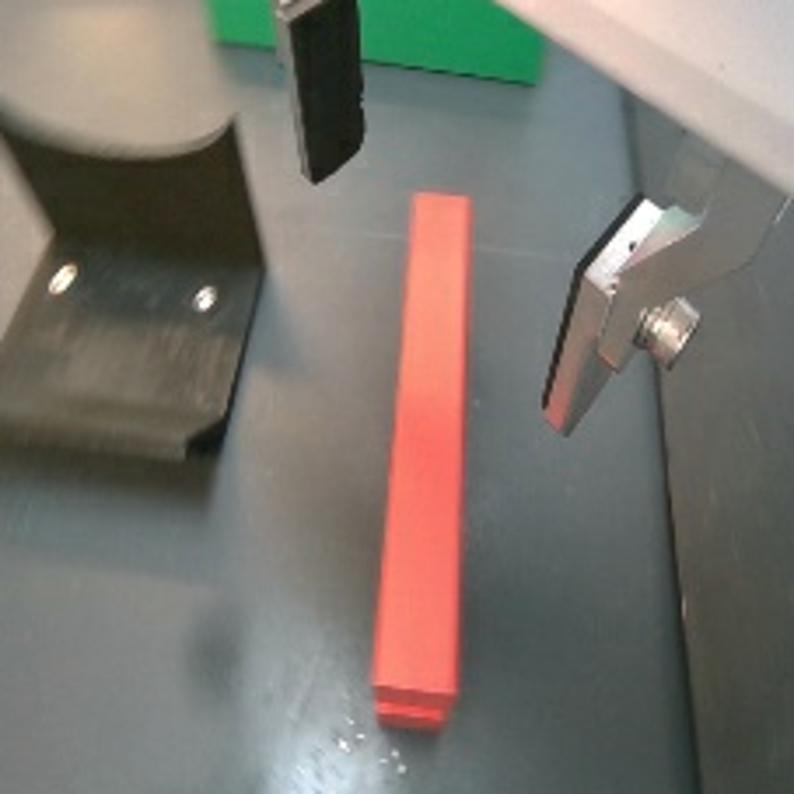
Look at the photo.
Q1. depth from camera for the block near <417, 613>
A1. About 16 centimeters.

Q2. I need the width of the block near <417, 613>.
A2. About 2 centimeters.

